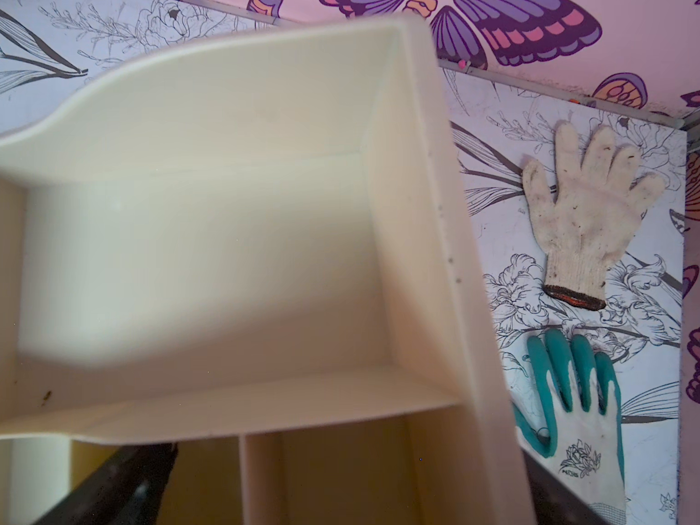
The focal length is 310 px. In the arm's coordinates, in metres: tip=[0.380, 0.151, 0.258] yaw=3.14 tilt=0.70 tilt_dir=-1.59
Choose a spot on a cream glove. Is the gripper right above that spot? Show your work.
Cream glove: at (581, 450)
Where the gripper would land: (316, 365)
Offset right in the image: about 0.270 m
Offset up in the image: about -0.075 m
Image right, in the arm's axes = (cos(yaw), sin(yaw)) = (cos(3.14), sin(3.14)) = (-1.000, 0.002)
Image up, in the arm's axes = (-sin(yaw), cos(yaw)) = (-0.002, -1.000)
Move = offset right * image right + offset up * image up = 0.270 * (-1.000, 0.002) + (-0.075) * (-0.002, -1.000) = (-0.270, 0.076) m
Target = tip + move = (0.380, 0.151) + (-0.270, 0.076) = (0.110, 0.227) m
Distance to move = sqrt((-0.270)^2 + 0.076^2) = 0.280 m
Lined up (within 0.02 m)? 0.280 >= 0.02, so no
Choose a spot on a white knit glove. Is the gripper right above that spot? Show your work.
White knit glove: at (584, 227)
Where the gripper would land: (316, 365)
Offset right in the image: about 0.318 m
Offset up in the image: about 0.148 m
Image right, in the arm's axes = (cos(yaw), sin(yaw)) = (cos(3.14), sin(3.14)) = (-1.000, 0.002)
Image up, in the arm's axes = (-sin(yaw), cos(yaw)) = (-0.002, -1.000)
Move = offset right * image right + offset up * image up = 0.318 * (-1.000, 0.002) + 0.148 * (-0.002, -1.000) = (-0.318, -0.147) m
Target = tip + move = (0.380, 0.151) + (-0.318, -0.147) = (0.062, 0.004) m
Distance to move = sqrt((-0.318)^2 + (-0.147)^2) = 0.350 m
Lined up (within 0.02 m)? 0.350 >= 0.02, so no
